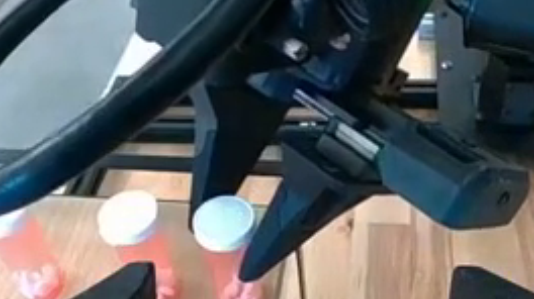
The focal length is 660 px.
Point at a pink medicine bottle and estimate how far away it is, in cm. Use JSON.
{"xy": [13, 231], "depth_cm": 30.3}
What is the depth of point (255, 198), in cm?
56.5
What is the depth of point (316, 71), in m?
0.257
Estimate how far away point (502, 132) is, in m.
0.555
